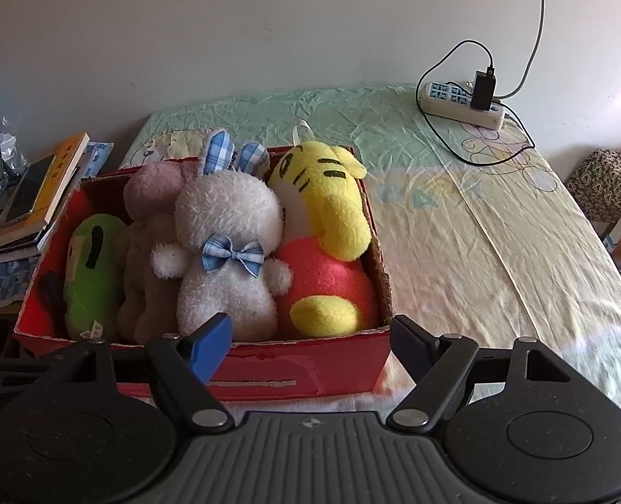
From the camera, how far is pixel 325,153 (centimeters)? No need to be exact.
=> Pixel 325,153 sits about 25 centimeters away.
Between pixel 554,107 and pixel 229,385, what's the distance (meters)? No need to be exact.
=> The distance is about 0.98 meters.
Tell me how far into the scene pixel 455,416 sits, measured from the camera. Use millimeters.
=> Around 57 millimeters.
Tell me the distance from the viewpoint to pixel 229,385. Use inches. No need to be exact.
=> Somewhere near 10 inches.
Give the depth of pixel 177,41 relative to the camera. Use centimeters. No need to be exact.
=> It's 55 centimeters away.
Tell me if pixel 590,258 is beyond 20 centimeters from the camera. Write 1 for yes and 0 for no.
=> 1
